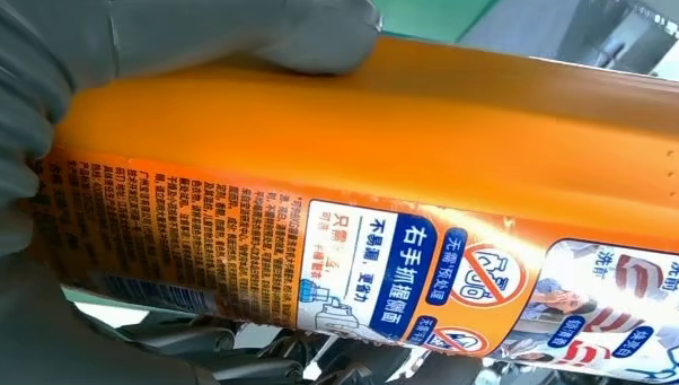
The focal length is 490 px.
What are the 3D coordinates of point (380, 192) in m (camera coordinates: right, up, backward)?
(0.008, 0.000, -0.098)

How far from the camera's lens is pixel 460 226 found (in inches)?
4.05

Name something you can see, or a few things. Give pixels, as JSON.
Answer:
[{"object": "back label", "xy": [377, 264]}]

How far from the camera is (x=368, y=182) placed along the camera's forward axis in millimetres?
97

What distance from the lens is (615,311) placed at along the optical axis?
0.108 m

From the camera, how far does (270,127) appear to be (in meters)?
0.097

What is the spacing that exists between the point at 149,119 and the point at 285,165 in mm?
29

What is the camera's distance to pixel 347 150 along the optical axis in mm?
97

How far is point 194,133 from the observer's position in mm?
97

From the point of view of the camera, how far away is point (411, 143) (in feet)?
0.327

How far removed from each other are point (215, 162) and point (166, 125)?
1.3cm

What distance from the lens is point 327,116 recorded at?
0.323 feet

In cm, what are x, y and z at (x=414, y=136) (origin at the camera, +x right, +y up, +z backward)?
(1.5, 1.1, -10.0)
